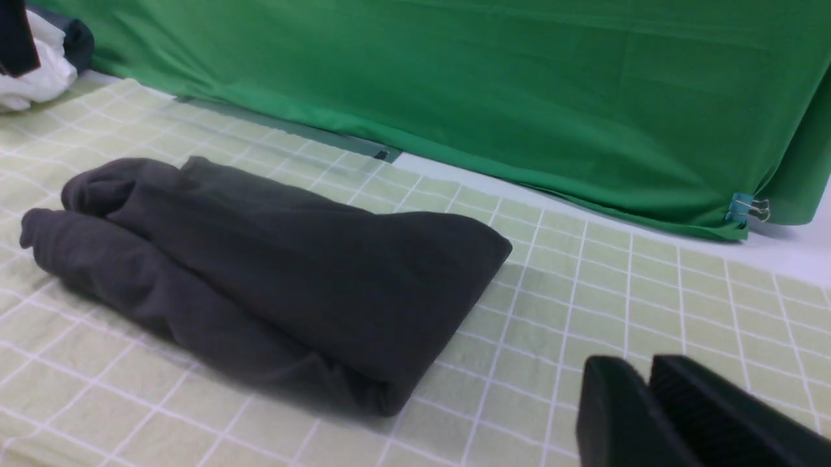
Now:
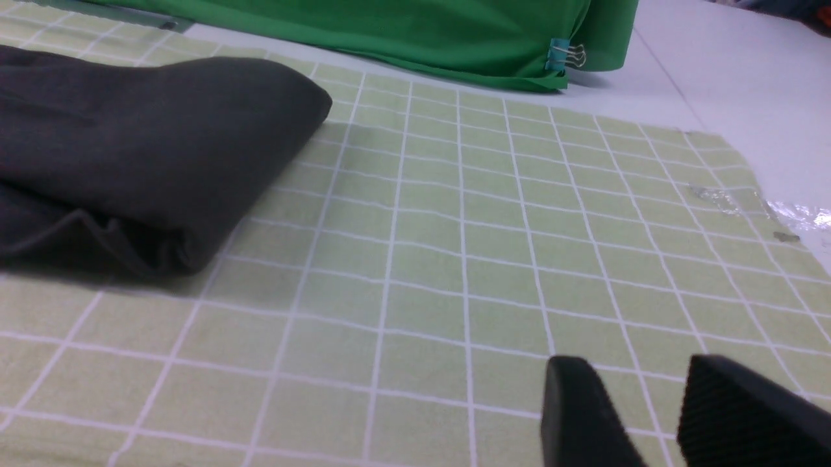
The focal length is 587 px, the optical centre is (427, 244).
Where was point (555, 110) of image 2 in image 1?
[731, 264]
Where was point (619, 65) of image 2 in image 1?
[807, 220]
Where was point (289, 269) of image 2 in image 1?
[462, 418]
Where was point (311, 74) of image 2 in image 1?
[495, 210]
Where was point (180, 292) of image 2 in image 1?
[376, 428]
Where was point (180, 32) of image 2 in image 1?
[390, 162]
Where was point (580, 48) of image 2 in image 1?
[765, 203]
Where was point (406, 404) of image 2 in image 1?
out of view
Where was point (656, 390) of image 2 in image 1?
out of view
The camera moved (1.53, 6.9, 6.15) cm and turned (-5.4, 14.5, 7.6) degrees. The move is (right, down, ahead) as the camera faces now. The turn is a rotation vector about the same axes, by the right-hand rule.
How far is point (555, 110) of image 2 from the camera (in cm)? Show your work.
Same point in image 1: (731, 264)
Lens distortion: small
Without the rotation = (731, 264) rotated by (5.4, -14.5, -7.6) degrees = (559, 182)
Shift in y = 182 - 110 = 72 px
Pixels from centre = 182 - 244 = -62 px
Depth = (focal length × move down - pixels from centre × move ahead) / shift = (587 × 6.9 - (-62) × 6.15) / 72 = (4050.3 - (-381.3)) / 72 = 4431.6 / 72 = 61.6 cm
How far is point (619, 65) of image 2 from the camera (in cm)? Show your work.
Same point in image 1: (807, 220)
Lens distortion: small
Without the rotation = (807, 220) rotated by (5.4, -14.5, -7.6) degrees = (617, 134)
Shift in y = 134 - 65 = 69 px
Pixels from centre = 134 - 244 = -110 px
Depth = (focal length × move down - pixels from centre × move ahead) / shift = (587 × 6.9 - (-110) × 6.15) / 69 = (4050.3 - (-676.5)) / 69 = 4726.8 / 69 = 68.5 cm
